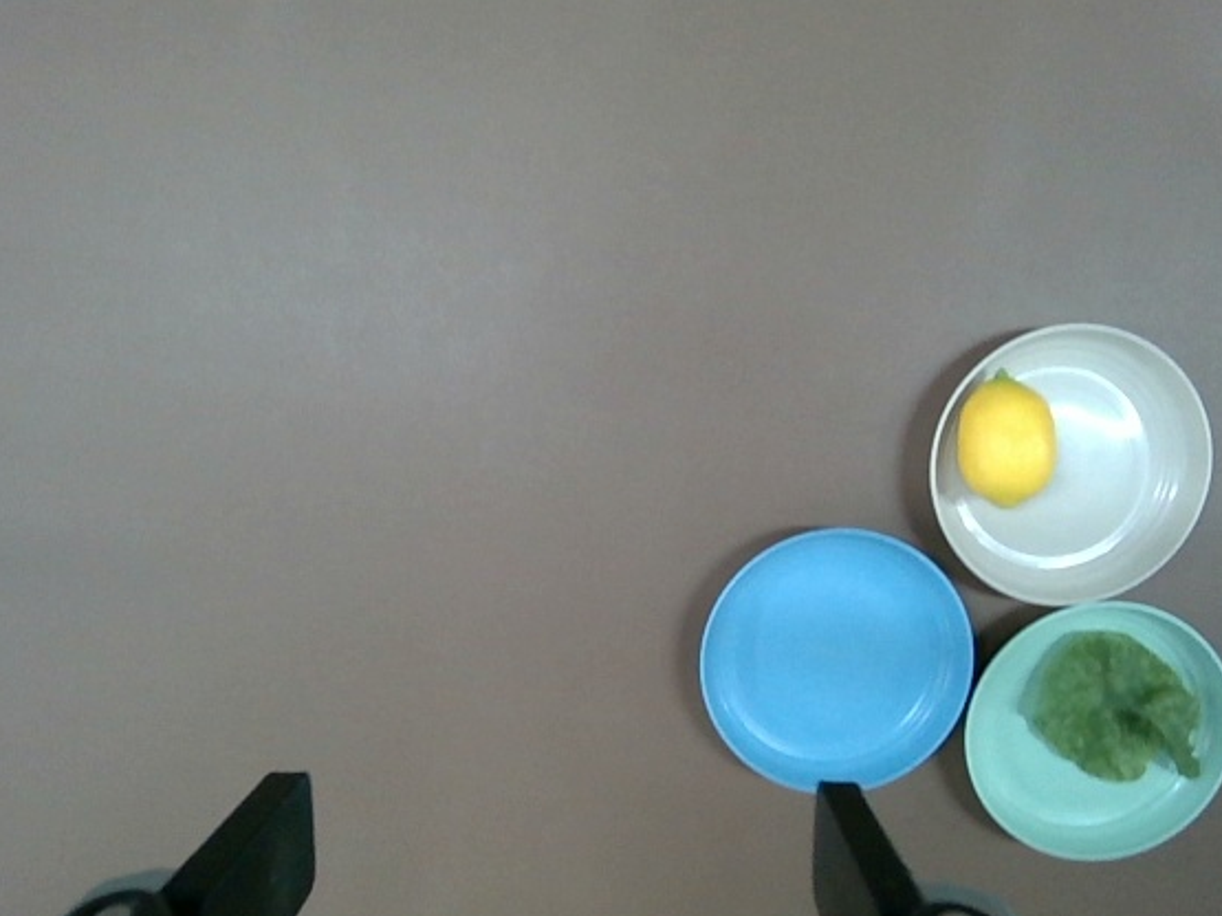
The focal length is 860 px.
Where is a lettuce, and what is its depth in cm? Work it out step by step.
Location: (1110, 701)
Edges: (1049, 656), (1191, 774)
Apparent size = sqrt((1191 - 1049)^2 + (774 - 656)^2) = 185 px
Real size ≈ 13.4 cm
Distance = focal length * real size / apparent size = 860 * 13.4 / 185 = 62.3 cm
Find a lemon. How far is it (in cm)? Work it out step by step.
Location: (1005, 439)
Edges: (1007, 377), (1007, 507)
Apparent size = 507 - 377 = 130 px
Real size ≈ 8.6 cm
Distance = focal length * real size / apparent size = 860 * 8.6 / 130 = 56.9 cm
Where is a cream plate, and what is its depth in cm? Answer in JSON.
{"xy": [1128, 478], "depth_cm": 61.3}
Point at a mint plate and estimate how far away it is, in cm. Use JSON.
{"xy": [1053, 791], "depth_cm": 64.8}
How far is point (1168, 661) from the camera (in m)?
0.63
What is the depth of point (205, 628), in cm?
64.4
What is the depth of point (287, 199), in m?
0.60
